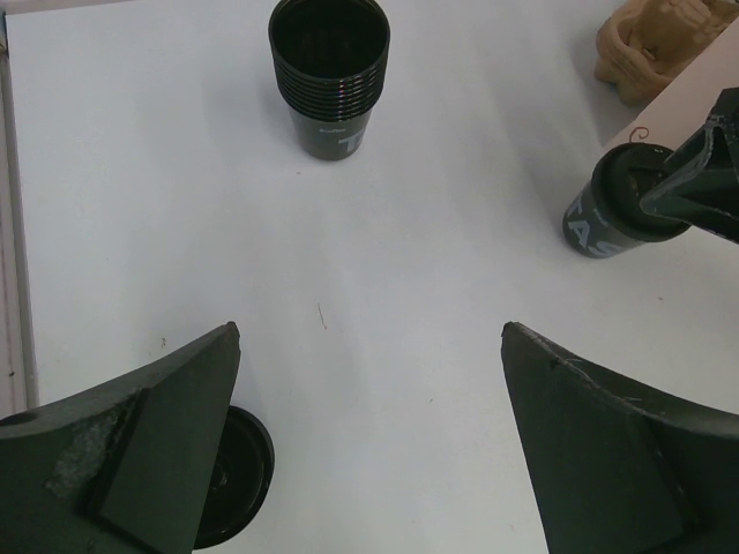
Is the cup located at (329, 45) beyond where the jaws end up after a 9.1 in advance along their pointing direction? Yes
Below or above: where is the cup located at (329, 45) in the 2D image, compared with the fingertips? The cup located at (329, 45) appears above the fingertips in the 2D image.
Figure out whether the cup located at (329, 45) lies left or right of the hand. My answer: left.
